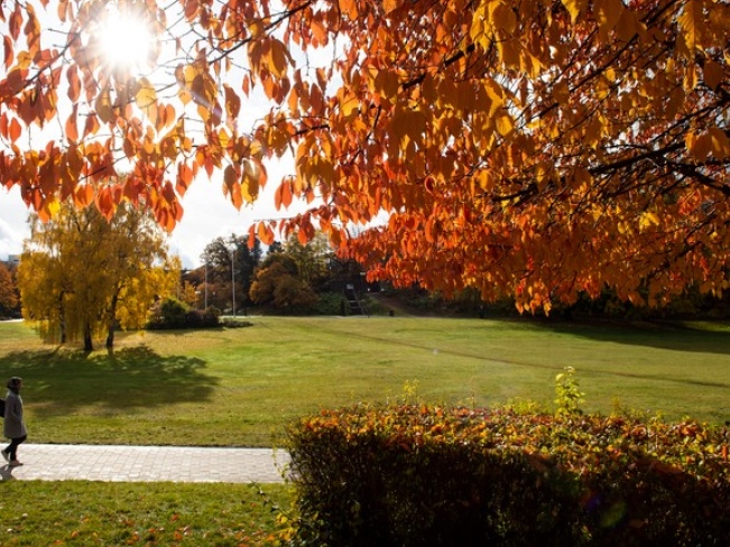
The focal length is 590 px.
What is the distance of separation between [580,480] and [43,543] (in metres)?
5.24

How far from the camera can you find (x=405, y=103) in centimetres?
284

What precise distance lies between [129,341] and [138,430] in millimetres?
27285

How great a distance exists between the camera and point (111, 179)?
3.92m

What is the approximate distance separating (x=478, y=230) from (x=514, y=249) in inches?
14.9

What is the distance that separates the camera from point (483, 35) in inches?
100

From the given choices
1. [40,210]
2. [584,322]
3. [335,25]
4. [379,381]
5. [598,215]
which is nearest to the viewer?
[40,210]

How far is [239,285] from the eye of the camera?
7575 cm

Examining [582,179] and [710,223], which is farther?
[710,223]

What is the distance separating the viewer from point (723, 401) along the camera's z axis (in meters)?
16.3

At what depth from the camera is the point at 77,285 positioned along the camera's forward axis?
29.3 metres

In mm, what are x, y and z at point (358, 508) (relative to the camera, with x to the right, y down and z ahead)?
(-60, 2108, 5295)

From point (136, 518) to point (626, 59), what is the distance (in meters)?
7.00

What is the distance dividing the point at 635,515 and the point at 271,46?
147 inches

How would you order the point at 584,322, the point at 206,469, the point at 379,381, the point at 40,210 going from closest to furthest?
the point at 40,210 < the point at 206,469 < the point at 379,381 < the point at 584,322

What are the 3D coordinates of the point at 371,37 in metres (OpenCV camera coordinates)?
(0.06, -2.00, 5.05)

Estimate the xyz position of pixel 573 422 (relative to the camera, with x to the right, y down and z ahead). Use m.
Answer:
(2.09, 1.49, 5.92)

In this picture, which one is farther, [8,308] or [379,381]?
[8,308]

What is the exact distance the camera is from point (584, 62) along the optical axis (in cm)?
557

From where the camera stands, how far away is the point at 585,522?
13.7 feet

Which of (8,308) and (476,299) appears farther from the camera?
(8,308)

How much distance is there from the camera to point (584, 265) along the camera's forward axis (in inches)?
225

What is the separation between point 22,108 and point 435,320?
4952 centimetres
